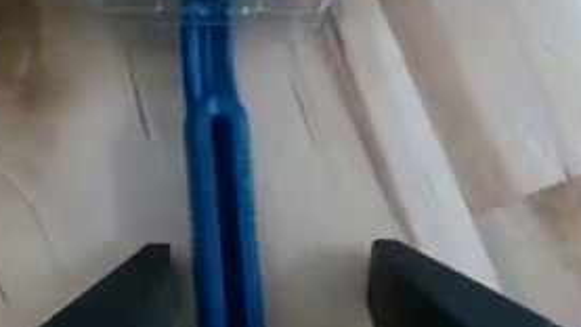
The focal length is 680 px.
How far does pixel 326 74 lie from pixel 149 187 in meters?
0.035

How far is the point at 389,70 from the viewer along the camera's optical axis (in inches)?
4.66

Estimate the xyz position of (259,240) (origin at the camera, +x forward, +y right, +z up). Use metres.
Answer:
(0.112, -0.005, -0.012)

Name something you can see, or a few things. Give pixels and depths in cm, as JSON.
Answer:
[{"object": "blue razor", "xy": [214, 149], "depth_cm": 10.9}]

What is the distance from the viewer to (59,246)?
0.358ft

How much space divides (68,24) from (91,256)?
41mm

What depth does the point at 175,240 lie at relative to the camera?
4.36 inches

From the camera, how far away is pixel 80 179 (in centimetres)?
11.1

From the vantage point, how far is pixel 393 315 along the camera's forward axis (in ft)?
0.316

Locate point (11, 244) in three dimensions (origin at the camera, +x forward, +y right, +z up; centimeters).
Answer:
(10.8, -4.6, -1.3)

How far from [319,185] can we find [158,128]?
2.9cm

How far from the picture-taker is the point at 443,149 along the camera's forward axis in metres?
0.117

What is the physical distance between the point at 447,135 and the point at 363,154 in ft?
0.047

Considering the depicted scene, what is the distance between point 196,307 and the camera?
0.105 metres

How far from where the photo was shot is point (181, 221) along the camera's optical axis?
11.1 centimetres
